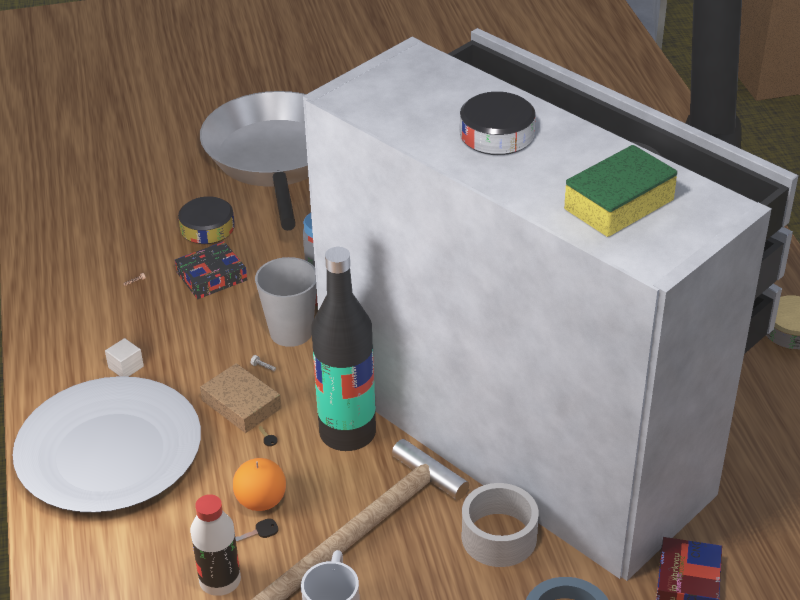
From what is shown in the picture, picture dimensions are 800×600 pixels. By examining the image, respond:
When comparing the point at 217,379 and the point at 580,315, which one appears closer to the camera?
the point at 580,315

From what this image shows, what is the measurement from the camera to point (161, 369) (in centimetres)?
201.9

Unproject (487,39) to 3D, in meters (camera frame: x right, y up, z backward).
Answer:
(0.112, 0.333, -1.844)

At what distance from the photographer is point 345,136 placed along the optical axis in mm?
1685

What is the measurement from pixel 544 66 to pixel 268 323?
54.5 centimetres

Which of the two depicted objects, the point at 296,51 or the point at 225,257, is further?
the point at 296,51

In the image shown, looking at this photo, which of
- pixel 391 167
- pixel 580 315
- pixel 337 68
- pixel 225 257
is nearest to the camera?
pixel 580 315

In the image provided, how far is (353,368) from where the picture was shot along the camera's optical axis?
1800 millimetres

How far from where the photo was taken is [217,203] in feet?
7.390

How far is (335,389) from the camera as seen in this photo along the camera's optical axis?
71.72 inches

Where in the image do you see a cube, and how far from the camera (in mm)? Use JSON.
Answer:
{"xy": [124, 358], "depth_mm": 1986}

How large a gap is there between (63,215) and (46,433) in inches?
19.60

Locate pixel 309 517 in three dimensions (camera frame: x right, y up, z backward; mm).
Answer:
(-113, -273, -1808)

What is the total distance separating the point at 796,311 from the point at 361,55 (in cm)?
99.5

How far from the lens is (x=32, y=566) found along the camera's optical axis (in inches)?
69.15

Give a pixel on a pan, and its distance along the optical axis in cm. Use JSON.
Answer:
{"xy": [261, 143], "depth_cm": 243.1}

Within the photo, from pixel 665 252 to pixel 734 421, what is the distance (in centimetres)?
52.2

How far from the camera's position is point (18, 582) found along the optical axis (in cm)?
173.8

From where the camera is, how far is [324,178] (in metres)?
1.759
